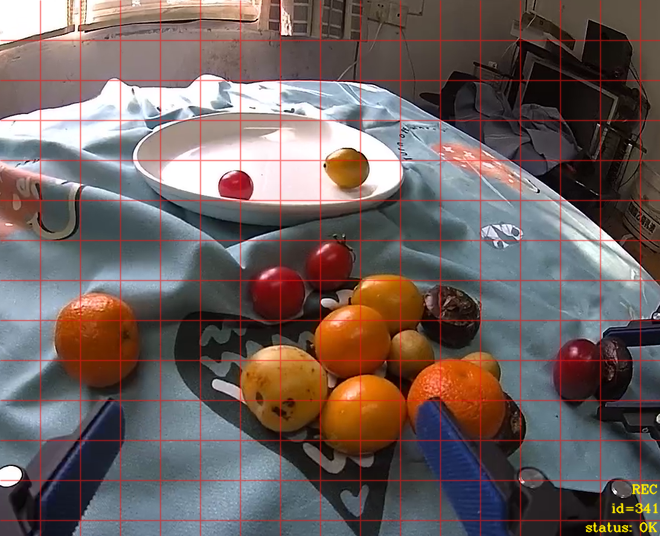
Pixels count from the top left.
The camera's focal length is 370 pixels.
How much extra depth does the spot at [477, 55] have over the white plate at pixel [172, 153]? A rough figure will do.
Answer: 39 inches
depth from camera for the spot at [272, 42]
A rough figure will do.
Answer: 40 inches
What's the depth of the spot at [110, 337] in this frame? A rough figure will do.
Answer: 6 inches
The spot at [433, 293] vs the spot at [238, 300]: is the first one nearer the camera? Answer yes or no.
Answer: no
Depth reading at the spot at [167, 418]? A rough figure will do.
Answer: 6 inches
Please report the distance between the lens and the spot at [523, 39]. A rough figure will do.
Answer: 46 inches
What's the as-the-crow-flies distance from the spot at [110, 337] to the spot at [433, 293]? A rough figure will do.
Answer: 7 inches
